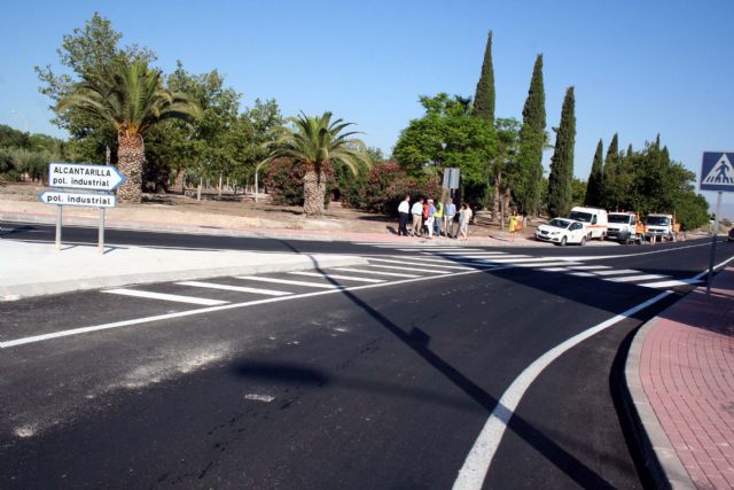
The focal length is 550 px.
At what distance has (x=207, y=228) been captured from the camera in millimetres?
21953

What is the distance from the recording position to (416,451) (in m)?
3.95

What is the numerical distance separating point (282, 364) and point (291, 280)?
551 cm

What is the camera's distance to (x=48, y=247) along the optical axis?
1248 centimetres

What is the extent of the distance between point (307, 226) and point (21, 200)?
13.6 m

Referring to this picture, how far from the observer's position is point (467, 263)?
17281 millimetres

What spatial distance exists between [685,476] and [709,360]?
12.8ft

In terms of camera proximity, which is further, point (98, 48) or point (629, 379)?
point (98, 48)

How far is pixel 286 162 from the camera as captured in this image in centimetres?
4394

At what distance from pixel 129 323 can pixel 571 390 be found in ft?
17.2

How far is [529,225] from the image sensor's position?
52094 millimetres

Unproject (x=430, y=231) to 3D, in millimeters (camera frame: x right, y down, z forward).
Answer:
(3063, -662, 26234)

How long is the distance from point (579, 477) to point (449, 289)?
774 centimetres

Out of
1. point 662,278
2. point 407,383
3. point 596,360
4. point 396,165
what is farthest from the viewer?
point 396,165

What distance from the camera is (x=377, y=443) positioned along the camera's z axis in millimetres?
4023

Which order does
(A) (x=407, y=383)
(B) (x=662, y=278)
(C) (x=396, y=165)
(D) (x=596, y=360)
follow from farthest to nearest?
(C) (x=396, y=165)
(B) (x=662, y=278)
(D) (x=596, y=360)
(A) (x=407, y=383)

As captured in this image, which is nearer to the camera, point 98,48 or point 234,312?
point 234,312

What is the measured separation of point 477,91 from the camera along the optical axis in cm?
4166

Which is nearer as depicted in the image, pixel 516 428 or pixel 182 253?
pixel 516 428

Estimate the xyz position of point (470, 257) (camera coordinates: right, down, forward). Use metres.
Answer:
(3.70, 0.45, 19.44)

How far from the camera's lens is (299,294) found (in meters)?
9.59

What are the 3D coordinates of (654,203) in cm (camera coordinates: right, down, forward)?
(2920, -420, 5541)

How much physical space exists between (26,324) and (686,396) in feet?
23.8
